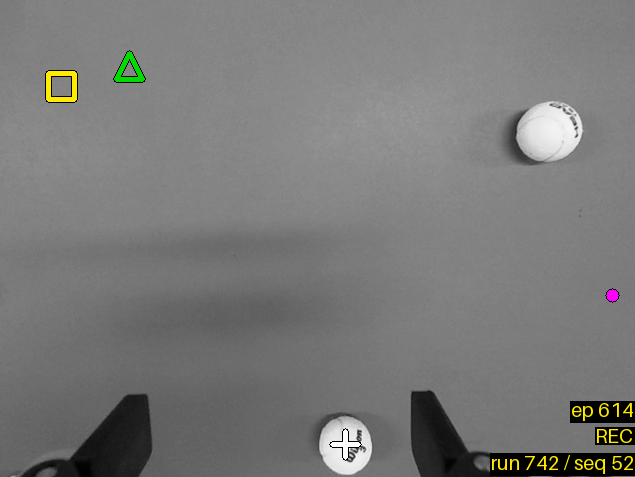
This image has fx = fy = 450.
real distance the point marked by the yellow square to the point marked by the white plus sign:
56.7 centimetres
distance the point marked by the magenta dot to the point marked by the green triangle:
67.0 centimetres
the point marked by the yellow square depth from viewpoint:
54.5 centimetres
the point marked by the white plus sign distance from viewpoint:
54.8 centimetres
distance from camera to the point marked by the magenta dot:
56.5 centimetres
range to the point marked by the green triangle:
53.9 centimetres
